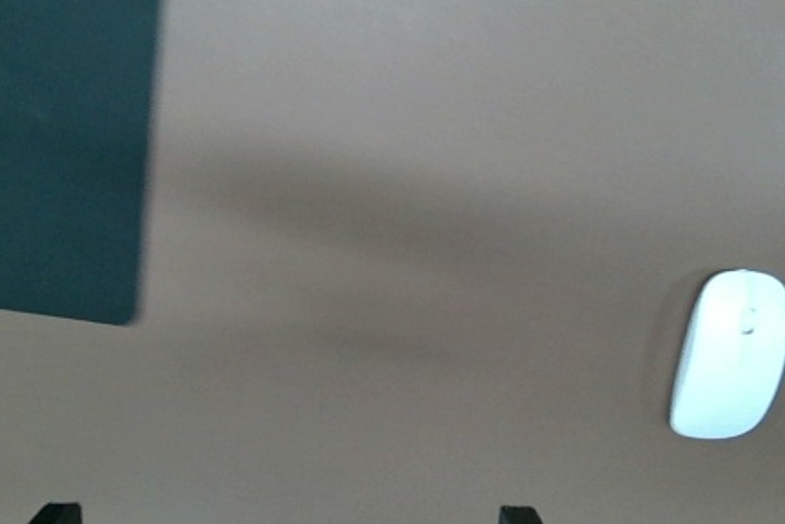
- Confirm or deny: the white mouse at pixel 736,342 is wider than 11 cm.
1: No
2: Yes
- 1
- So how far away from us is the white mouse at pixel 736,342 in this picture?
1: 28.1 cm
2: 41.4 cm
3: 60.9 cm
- 2
